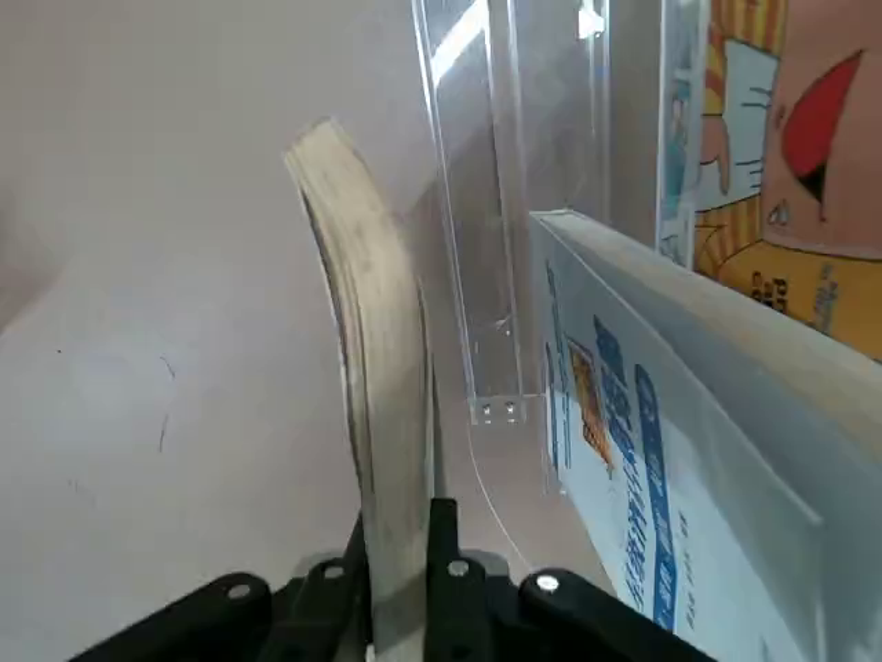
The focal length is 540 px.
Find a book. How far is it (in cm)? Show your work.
Pixel: (365, 261)
Edge pixels: (345, 394), (430, 379)
Apparent span = √((430 - 345)² + (394 - 379)²) = 86 px
True span ≈ 2.1 cm
Depth = focal length × true span / apparent span = 540 × 2.1 / 86 = 13.2 cm
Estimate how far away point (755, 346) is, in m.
0.124
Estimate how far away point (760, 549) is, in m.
0.122
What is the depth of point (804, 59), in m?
0.128
